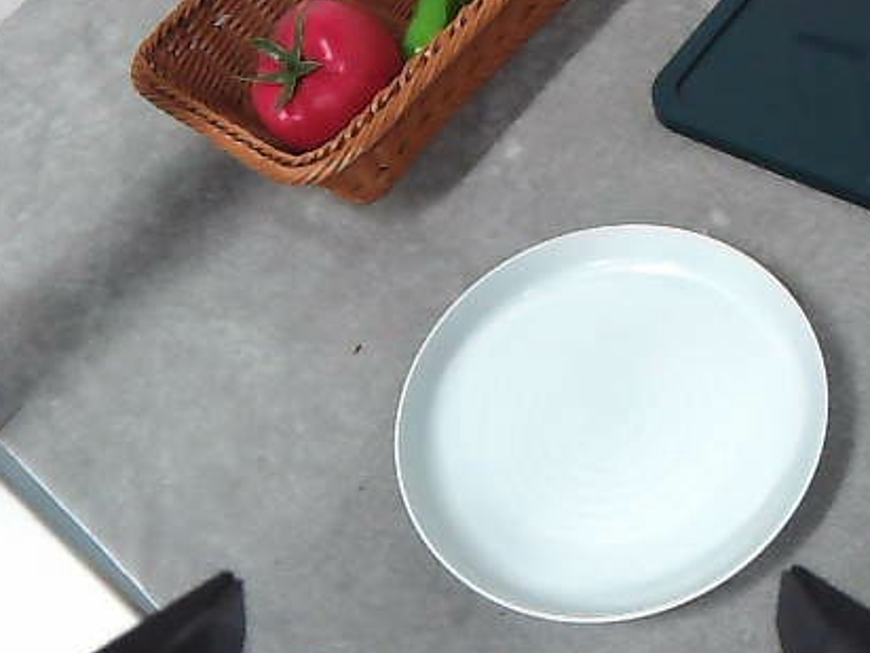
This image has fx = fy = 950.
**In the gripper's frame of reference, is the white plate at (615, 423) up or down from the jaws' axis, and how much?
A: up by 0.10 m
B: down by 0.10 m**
B

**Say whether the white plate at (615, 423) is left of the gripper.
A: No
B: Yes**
A

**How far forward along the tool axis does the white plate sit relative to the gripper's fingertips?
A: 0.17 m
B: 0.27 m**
B

